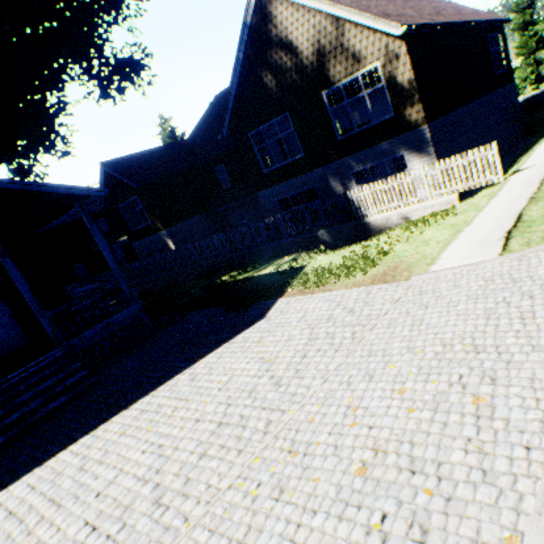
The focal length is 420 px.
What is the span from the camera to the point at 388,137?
59.6ft

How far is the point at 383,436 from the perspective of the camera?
4379 mm

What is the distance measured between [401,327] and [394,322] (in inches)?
12.7

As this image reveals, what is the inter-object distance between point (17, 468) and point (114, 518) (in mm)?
4068

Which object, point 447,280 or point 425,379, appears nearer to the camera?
point 425,379

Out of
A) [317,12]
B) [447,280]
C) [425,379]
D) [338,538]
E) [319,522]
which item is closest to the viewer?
[338,538]

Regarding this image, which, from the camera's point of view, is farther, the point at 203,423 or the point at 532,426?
the point at 203,423

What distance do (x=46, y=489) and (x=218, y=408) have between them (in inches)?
118

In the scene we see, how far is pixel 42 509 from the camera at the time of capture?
6.20 m

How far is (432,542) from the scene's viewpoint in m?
2.98

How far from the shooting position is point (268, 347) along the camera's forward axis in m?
8.54

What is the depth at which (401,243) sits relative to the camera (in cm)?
1182

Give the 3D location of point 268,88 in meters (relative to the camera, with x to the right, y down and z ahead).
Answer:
(-0.04, -8.46, 21.01)

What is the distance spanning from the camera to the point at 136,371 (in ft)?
35.5

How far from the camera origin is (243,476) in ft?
16.0

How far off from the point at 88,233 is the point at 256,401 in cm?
4936

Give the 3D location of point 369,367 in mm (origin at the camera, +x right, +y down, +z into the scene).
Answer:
(1462, 1428, 6010)

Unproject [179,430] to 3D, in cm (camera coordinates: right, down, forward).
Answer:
(-149, 260, 674)

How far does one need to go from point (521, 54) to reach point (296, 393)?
56.3 m

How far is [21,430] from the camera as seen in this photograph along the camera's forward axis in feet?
33.3

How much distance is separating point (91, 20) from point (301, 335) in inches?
1288

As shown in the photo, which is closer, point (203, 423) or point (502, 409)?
point (502, 409)

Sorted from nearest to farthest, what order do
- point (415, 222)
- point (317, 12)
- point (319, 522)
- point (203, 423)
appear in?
point (319, 522), point (203, 423), point (415, 222), point (317, 12)
